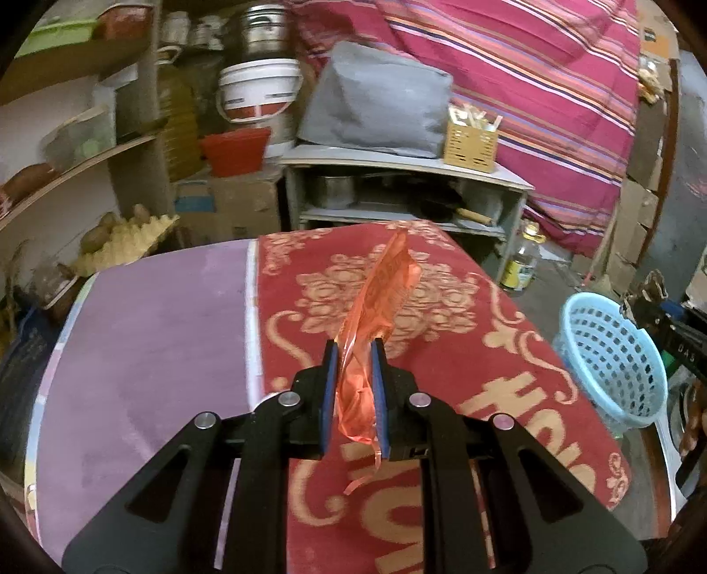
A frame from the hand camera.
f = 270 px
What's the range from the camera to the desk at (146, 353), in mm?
Roughly 250 mm from the viewpoint.

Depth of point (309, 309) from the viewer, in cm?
It's 32.5 cm away.

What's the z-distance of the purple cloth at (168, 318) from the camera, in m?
It's 0.296 m away.

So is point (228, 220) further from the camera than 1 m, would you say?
No

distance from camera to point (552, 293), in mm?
1141 mm, roughly.

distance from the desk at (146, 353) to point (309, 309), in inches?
Straight line: 8.5 in.

